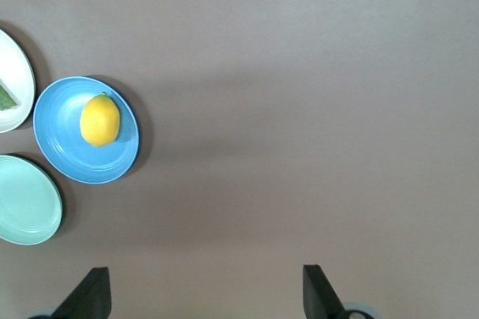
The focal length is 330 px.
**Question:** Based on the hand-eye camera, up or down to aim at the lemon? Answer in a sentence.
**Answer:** It's up.

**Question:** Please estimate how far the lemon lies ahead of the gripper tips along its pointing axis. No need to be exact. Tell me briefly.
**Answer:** Around 384 mm to go.

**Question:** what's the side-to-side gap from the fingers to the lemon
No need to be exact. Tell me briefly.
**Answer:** Should be 197 mm left.

